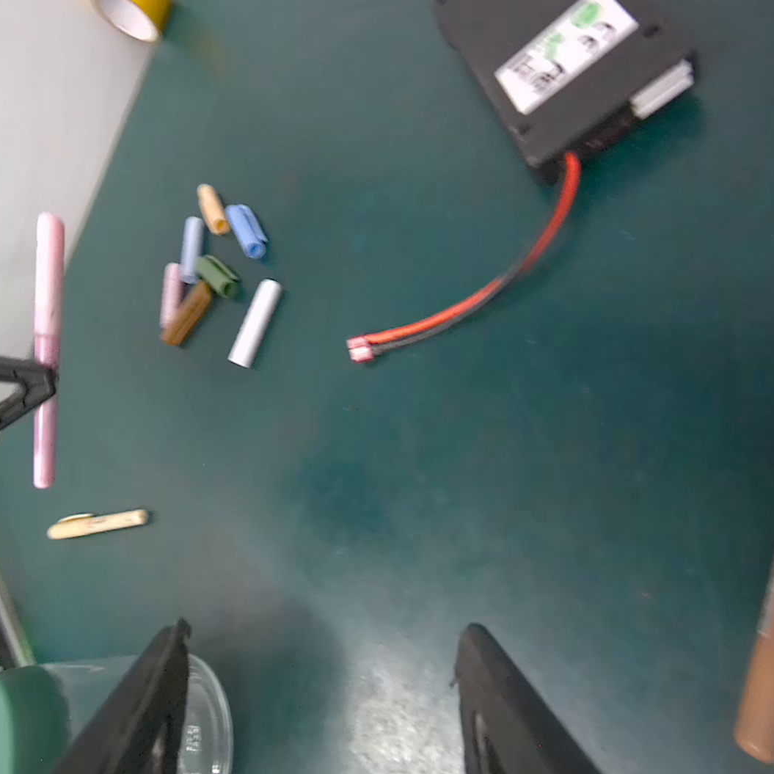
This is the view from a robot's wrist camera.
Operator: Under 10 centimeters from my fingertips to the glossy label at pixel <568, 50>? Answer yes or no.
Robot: No
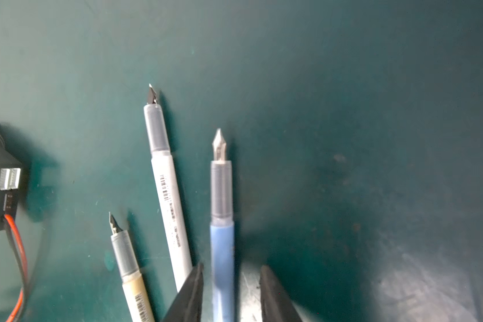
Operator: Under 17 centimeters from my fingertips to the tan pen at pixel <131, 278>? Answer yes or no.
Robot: Yes
